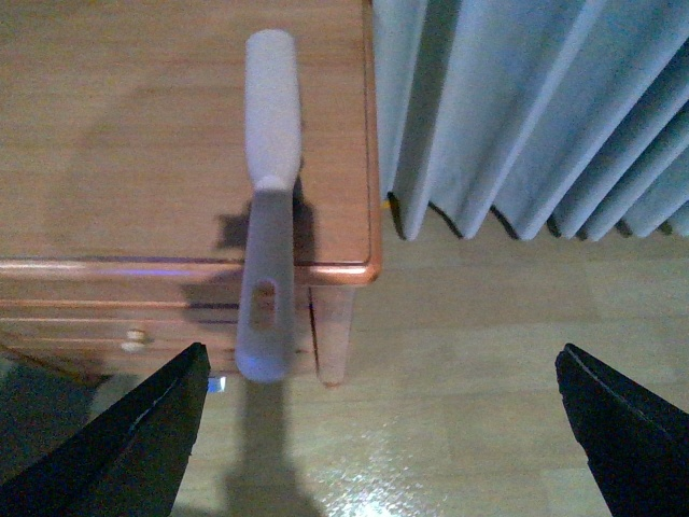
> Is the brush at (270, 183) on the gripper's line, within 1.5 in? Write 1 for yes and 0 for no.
0
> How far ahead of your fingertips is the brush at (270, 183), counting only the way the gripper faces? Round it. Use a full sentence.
The forward offset of the brush at (270, 183) from the gripper's fingertips along the gripper's axis is 7 in.
